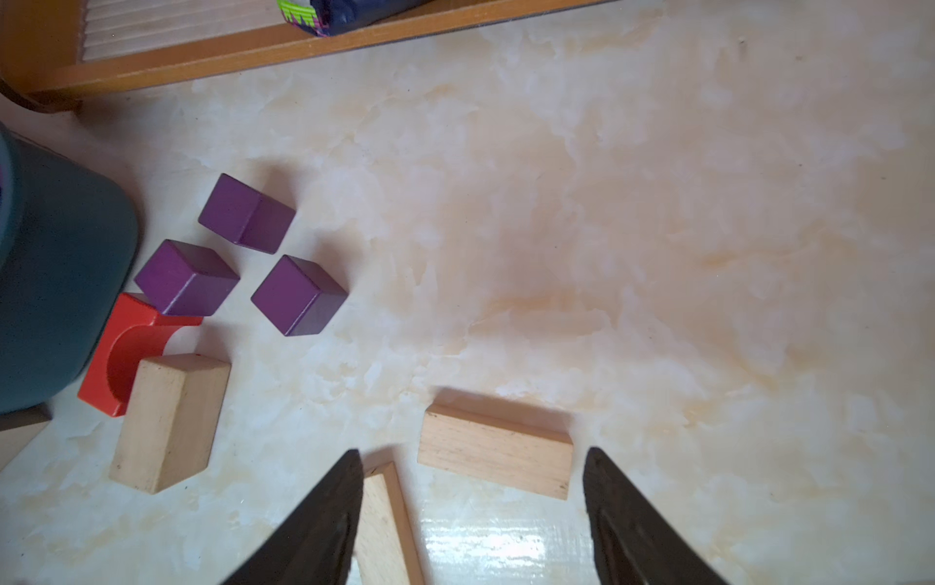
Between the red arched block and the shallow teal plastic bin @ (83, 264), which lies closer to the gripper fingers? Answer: The nearer one: the red arched block.
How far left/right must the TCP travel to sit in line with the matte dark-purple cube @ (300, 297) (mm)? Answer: Maybe 88 mm left.
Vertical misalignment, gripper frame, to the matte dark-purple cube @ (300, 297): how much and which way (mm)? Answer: Move 7 mm up.
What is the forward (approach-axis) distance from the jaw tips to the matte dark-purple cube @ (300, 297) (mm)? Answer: 84 mm.
